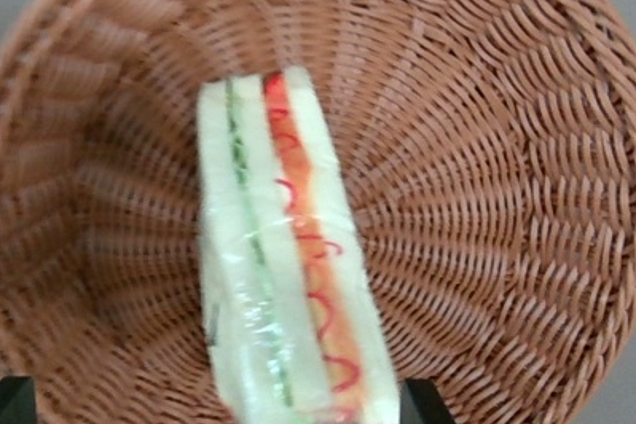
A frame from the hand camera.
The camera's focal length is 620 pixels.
**To hide the part of the basket at <520, 118>, which half of the photo should you cover, the right or left? Return JSON.**
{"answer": "right"}

**A hand reaching in from which edge of the photo is more likely to knock the basket at <520, 118>, right or left? Return JSON.**
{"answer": "right"}

